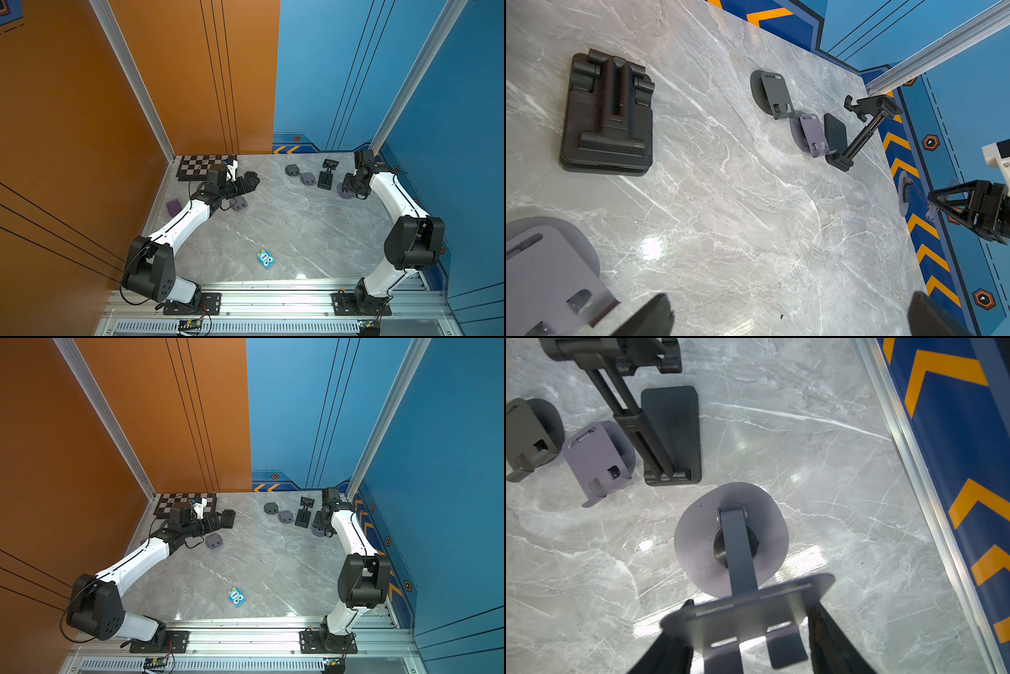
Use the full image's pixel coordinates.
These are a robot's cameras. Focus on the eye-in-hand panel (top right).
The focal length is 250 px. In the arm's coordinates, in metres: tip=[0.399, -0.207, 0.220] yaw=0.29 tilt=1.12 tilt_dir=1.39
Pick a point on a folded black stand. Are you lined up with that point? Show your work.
Folded black stand: pixel (608, 113)
Going straight down, the gripper lands at: (640, 302)
Gap right in the picture ≈ -0.071 m
Gap up in the picture ≈ 0.143 m
Picture right, in the arm's axes = (cos(yaw), sin(yaw)) = (cos(0.29), sin(0.29)) = (0.958, 0.286)
Picture up, in the arm's axes = (-sin(yaw), cos(yaw)) = (-0.286, 0.958)
Move = gap right * picture right + gap up * picture up = -0.071 * (0.958, 0.286) + 0.143 * (-0.286, 0.958) = (-0.109, 0.117) m
Goal = tip + move = (0.399, -0.207) + (-0.109, 0.117) = (0.290, -0.090) m
Distance to move = sqrt((-0.109)^2 + 0.117^2) = 0.160 m
Lined up (within 0.02 m)? 0.160 >= 0.02, so no
